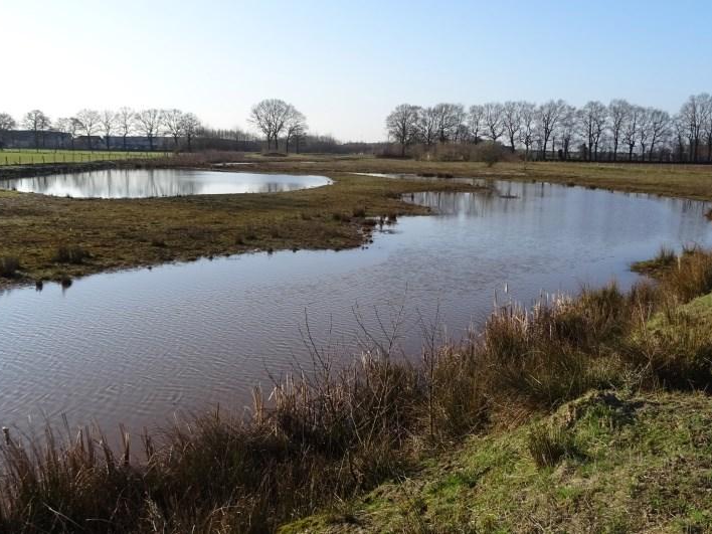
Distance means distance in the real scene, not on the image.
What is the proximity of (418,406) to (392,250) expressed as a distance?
13.7 meters

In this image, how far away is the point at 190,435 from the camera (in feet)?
18.6

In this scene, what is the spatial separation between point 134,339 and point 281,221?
14.7 metres

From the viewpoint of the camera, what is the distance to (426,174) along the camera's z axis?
209 feet

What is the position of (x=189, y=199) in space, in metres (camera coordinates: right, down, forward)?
(-9.08, -3.68, 30.97)

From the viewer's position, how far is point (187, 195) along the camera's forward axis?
33.2 meters

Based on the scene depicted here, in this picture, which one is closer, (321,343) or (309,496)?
(309,496)

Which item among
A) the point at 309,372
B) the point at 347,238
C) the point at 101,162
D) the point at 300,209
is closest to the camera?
the point at 309,372

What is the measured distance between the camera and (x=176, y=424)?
20.2 feet

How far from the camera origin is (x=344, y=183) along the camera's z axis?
159ft

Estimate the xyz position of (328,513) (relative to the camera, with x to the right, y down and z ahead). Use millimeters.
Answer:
(-226, 2001, 4630)

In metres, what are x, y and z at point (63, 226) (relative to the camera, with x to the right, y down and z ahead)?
(-10.94, -1.51, 21.20)

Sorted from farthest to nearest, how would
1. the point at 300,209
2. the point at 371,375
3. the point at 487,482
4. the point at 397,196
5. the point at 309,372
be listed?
the point at 397,196, the point at 300,209, the point at 309,372, the point at 371,375, the point at 487,482

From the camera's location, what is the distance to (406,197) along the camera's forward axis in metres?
39.9

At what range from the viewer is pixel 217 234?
21022 mm

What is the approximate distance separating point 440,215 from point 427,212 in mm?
1113

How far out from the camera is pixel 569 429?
507 cm

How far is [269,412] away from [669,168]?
246ft

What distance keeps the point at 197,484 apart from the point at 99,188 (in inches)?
1619

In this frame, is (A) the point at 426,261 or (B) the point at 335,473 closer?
(B) the point at 335,473

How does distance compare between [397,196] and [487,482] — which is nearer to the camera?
[487,482]

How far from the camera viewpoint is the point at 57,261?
15625 mm

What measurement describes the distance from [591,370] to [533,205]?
31.8 m
